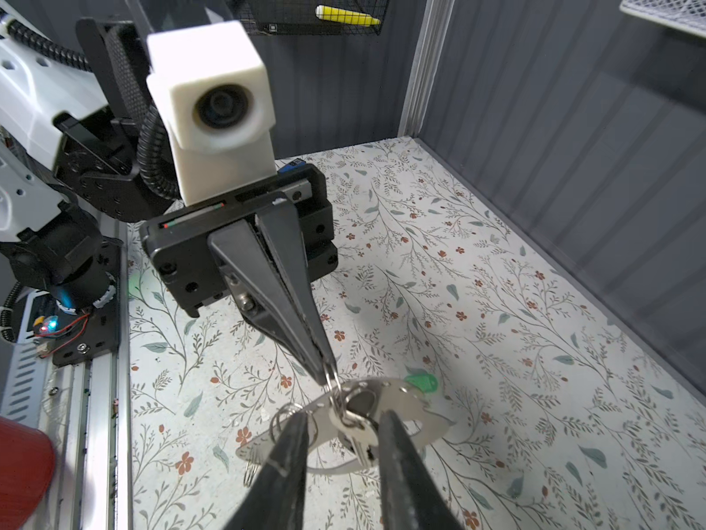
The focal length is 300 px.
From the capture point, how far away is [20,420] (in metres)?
0.333

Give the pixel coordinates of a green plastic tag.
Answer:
(421, 383)

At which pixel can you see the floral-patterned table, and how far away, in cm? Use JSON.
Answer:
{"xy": [533, 321], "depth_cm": 49.6}

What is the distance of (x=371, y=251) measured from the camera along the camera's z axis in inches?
21.87

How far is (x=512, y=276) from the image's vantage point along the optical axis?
0.554 m

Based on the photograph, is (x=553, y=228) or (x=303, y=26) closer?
(x=303, y=26)

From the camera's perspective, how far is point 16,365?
0.368m

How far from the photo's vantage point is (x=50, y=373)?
366mm

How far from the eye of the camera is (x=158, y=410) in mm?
357

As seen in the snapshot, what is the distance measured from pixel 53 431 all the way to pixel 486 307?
23.51 inches

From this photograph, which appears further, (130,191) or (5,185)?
(5,185)

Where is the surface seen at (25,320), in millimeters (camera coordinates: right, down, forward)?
(-461, 73, 408)

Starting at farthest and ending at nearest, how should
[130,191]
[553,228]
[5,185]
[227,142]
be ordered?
[553,228]
[5,185]
[130,191]
[227,142]

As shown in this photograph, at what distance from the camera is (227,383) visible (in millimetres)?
385

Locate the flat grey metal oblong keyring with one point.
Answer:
[399, 399]

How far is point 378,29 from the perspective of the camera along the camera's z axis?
1.725 feet

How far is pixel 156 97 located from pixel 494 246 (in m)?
0.609

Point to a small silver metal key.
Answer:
(361,443)

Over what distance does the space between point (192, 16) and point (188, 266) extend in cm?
9.8

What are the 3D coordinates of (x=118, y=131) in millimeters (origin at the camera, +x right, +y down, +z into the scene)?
(-158, -84, 194)

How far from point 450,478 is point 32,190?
0.544 metres
